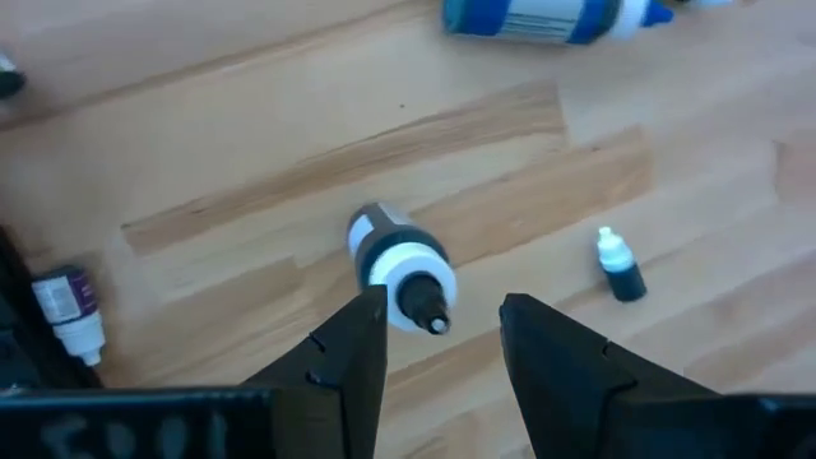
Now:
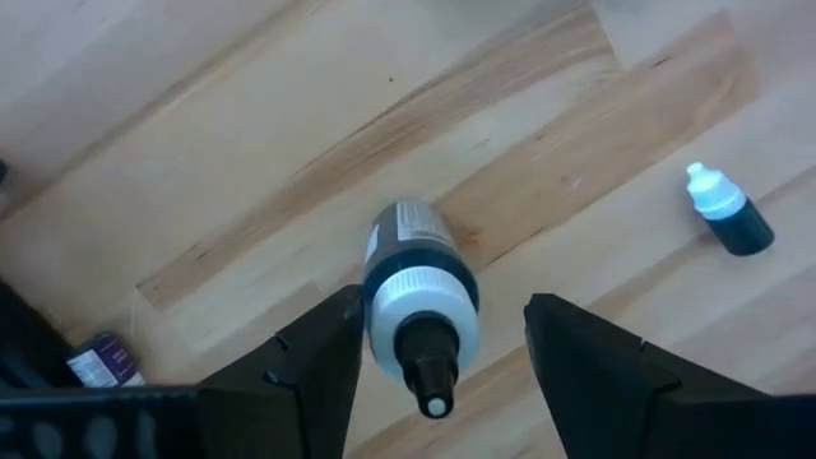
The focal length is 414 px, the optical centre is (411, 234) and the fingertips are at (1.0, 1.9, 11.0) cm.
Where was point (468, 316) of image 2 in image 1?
[451, 280]
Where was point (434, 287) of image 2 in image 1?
[429, 255]
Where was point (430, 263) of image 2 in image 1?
[423, 242]
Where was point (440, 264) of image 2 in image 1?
[430, 244]
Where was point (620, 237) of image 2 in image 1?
[543, 273]
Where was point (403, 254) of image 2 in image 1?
[402, 232]
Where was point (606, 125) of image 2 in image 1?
[549, 184]
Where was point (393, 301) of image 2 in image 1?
[397, 262]
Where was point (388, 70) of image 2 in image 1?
[401, 99]
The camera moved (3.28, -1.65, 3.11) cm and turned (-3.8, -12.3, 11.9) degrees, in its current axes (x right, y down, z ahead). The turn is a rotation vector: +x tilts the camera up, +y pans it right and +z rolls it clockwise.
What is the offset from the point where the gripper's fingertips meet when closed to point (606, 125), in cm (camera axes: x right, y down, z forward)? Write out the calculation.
In image 1: (549, 184)
Lens distortion: small
Corrected for the turn = (549, 184) rotated by (3.8, 12.3, -11.9) degrees = (641, 109)
Shift in x = 641 - 606 = 35 px
Pixels from centre = 641 - 411 = 230 px
Depth = (focal length * move right - pixels from centre * move ahead) / shift = (414 * 3.28 - 230 * 3.11) / 35 = (1357.92 - 715.3) / 35 = 642.62 / 35 = 18.4 cm
Right of the camera = (x - centre x) * depth / focal length = (606 - 411) * 18.4 / 414 = 8.7 cm
Down from the camera = (y - centre y) * depth / focal length = (125 - 234) * 18.4 / 414 = -4.8 cm
Offset = (right, down, depth) - fingertips = (8.7, -4.8, 18.4) - (1.0, 1.9, 11.0) = (7.7, -6.7, 7.4) cm
Would the fingertips close on that exact spot? no
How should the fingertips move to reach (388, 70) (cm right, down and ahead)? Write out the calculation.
In image 1: (401, 99)
Lens distortion: small
Corrected for the turn = (401, 99) rotated by (3.8, 12.3, -11.9) degrees = (459, 62)
Shift in x = 459 - 388 = 71 px
Pixels from centre = 459 - 411 = 48 px
Depth = (focal length * move right - pixels from centre * move ahead) / shift = (414 * 3.28 - 48 * 3.11) / 71 = (1357.92 - 149.28) / 71 = 1208.64 / 71 = 17.0 cm
Right of the camera = (x - centre x) * depth / focal length = (388 - 411) * 17.0 / 414 = -0.9 cm
Down from the camera = (y - centre y) * depth / focal length = (70 - 234) * 17.0 / 414 = -6.7 cm
Offset = (right, down, depth) - fingertips = (-0.9, -6.7, 17.0) - (1.0, 1.9, 11.0) = (-1.9, -8.6, 6.0) cm
Would the fingertips close on that exact spot? no
